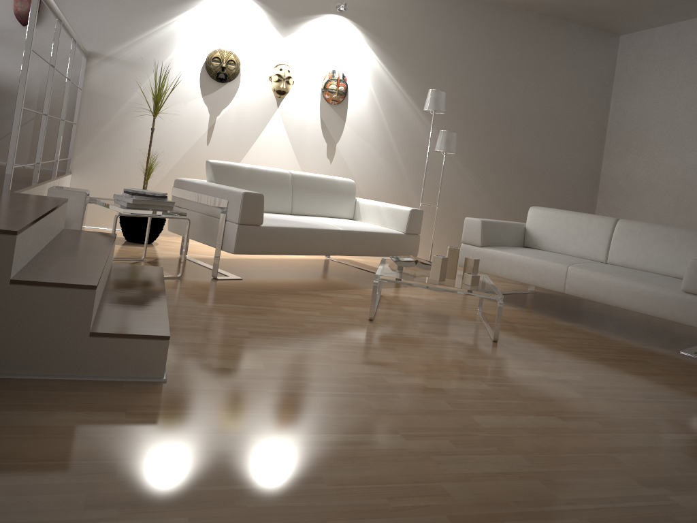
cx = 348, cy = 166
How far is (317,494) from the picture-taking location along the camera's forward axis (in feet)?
4.70

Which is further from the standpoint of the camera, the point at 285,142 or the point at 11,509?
the point at 285,142

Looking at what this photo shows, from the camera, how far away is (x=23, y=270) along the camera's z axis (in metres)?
1.99

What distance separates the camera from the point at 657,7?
575cm

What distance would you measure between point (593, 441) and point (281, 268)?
2818 mm

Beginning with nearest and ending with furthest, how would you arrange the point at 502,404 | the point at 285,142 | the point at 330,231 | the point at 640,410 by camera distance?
the point at 502,404
the point at 640,410
the point at 330,231
the point at 285,142

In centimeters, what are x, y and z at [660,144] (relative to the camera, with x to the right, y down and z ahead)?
(319, -23, 609)

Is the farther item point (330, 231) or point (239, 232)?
point (330, 231)

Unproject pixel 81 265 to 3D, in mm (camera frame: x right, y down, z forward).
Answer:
(-976, 365, 2178)

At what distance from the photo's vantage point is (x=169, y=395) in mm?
1880

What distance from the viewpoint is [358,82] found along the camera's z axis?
19.3 ft

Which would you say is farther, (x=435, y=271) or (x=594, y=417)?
(x=435, y=271)

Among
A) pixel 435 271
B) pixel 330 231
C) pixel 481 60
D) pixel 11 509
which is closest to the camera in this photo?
pixel 11 509

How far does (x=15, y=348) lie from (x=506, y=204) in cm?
535

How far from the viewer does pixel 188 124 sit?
5374 mm

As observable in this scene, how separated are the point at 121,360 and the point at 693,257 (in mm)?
3712

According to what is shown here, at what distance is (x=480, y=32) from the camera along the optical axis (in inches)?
247

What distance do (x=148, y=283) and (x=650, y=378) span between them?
2.44m

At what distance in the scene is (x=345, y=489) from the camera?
4.84ft

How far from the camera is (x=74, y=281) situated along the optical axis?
193 cm

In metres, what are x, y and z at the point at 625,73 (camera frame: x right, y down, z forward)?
(3.11, -1.04, 6.69)

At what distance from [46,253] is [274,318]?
1.15 metres

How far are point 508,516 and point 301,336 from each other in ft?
4.73
